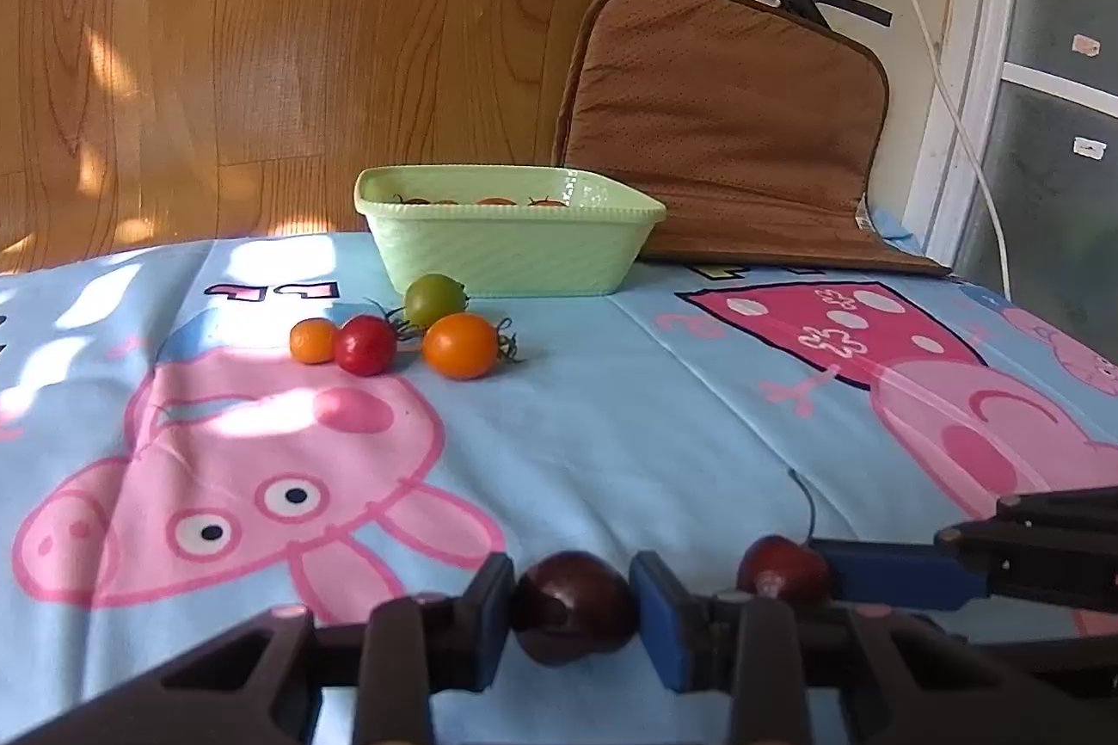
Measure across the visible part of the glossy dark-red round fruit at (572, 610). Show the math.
Actual size ≈ 2.4 cm
Edges: (558, 553), (584, 655)
Apparent size = √((584 − 558)² + (655 − 553)²) = 105 px
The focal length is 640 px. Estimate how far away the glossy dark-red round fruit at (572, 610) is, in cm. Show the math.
Depth = focal length × actual size ÷ apparent size = 640 × 2.4 ÷ 105 = 14.6 cm
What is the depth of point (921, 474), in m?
0.240
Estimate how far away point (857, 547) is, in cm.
16.5
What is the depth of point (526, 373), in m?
0.271
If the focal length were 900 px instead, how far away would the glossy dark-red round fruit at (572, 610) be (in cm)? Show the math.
Depth = focal length × actual size ÷ apparent size = 900 × 2.4 ÷ 105 = 20.6 cm
